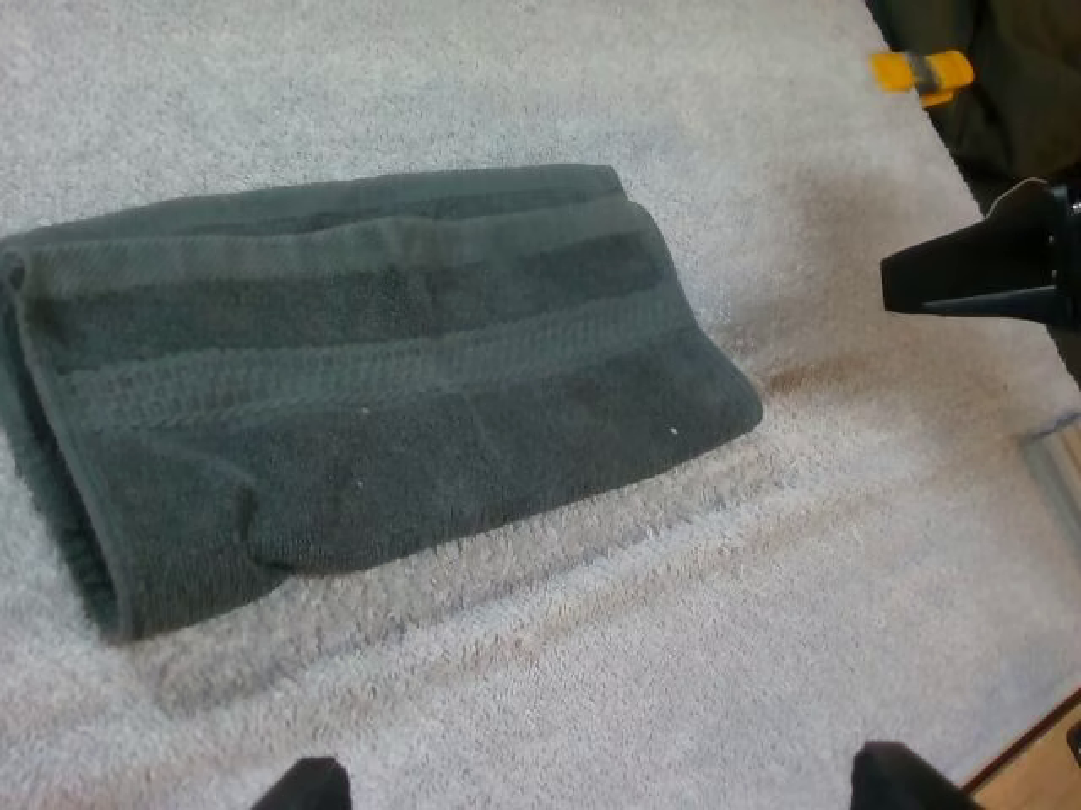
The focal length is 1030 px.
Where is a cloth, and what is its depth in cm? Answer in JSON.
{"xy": [264, 387], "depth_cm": 29.5}
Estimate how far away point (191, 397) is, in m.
0.283
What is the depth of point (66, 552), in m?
0.258
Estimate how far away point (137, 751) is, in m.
0.249
